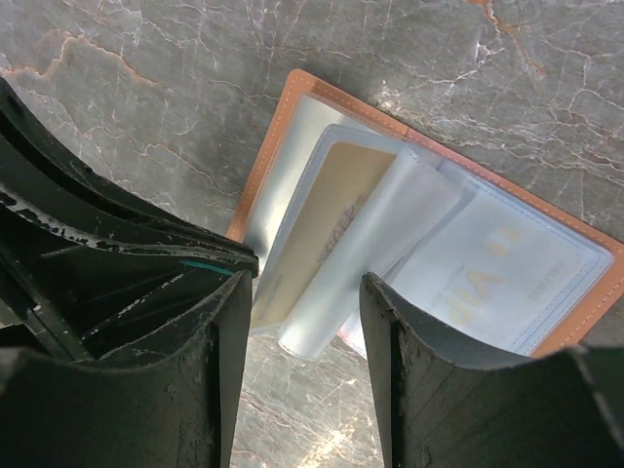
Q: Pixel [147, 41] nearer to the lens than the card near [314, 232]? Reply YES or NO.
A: NO
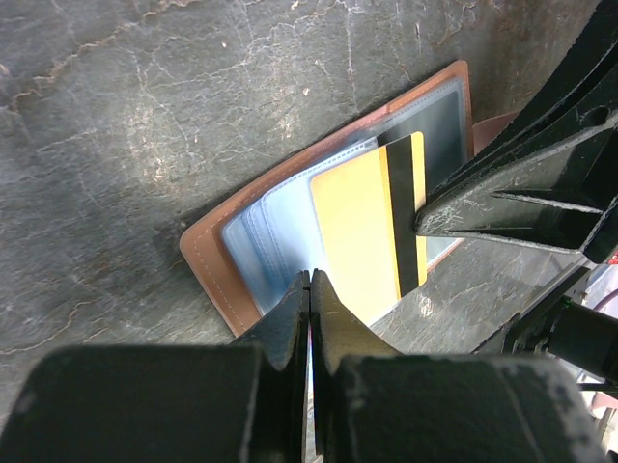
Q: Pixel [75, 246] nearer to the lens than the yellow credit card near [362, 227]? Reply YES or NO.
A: YES
